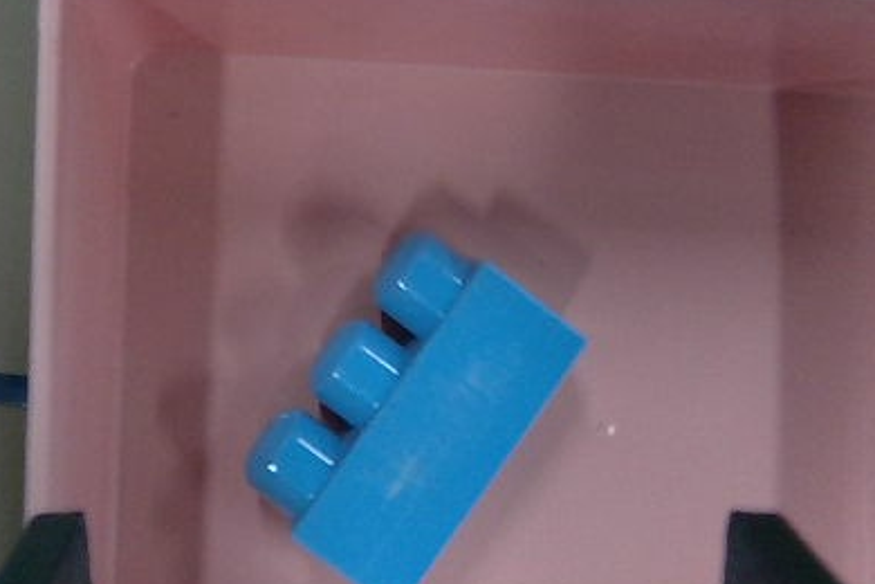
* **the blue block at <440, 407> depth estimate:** 293 millimeters
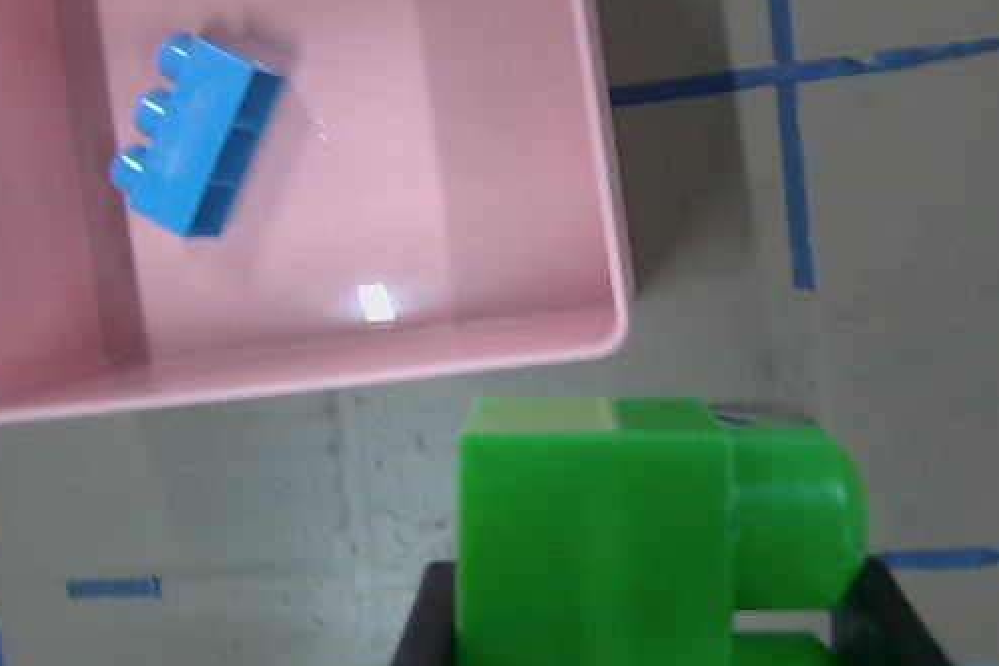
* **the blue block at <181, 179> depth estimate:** 472 millimeters
